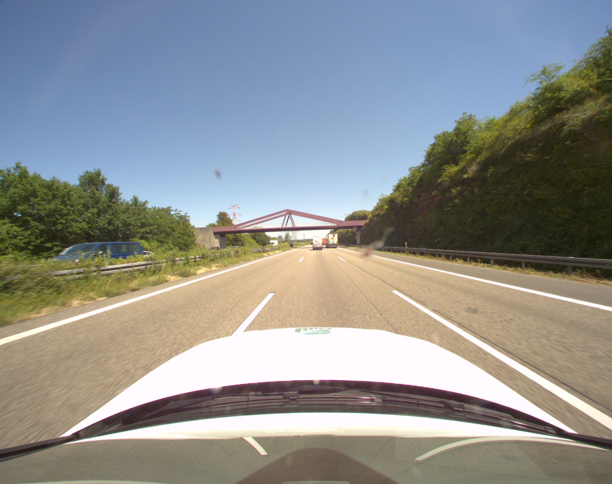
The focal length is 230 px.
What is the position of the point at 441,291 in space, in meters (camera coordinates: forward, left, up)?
(6.92, -3.98, -1.50)

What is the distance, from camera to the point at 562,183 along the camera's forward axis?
12258 mm

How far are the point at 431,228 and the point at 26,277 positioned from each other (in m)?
29.0

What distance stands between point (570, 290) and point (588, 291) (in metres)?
0.34

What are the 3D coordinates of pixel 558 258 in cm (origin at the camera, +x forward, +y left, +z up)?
(923, -1000, -69)

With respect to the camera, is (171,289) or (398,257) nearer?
(171,289)

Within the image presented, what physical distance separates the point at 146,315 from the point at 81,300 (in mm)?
3075

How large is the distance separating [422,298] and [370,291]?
151 centimetres

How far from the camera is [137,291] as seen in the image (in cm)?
754

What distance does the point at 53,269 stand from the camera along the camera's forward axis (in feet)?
22.1

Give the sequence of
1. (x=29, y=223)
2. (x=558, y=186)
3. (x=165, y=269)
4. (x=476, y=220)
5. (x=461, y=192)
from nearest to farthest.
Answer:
(x=165, y=269)
(x=558, y=186)
(x=476, y=220)
(x=461, y=192)
(x=29, y=223)

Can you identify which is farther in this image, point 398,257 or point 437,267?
point 398,257

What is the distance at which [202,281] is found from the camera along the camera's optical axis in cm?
956

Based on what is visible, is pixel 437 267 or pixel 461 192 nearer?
pixel 437 267

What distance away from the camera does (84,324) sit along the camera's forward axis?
4569 millimetres

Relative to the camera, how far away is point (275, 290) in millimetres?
7403

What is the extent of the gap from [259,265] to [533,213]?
17.3 meters

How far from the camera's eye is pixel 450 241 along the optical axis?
20995 mm

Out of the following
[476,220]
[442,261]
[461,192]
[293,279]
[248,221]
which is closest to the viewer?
[293,279]

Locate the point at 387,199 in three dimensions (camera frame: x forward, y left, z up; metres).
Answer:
(41.27, -13.90, 7.40)

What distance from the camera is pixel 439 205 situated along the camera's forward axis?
2468 centimetres

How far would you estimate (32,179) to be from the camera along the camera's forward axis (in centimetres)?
2683

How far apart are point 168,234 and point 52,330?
49494mm
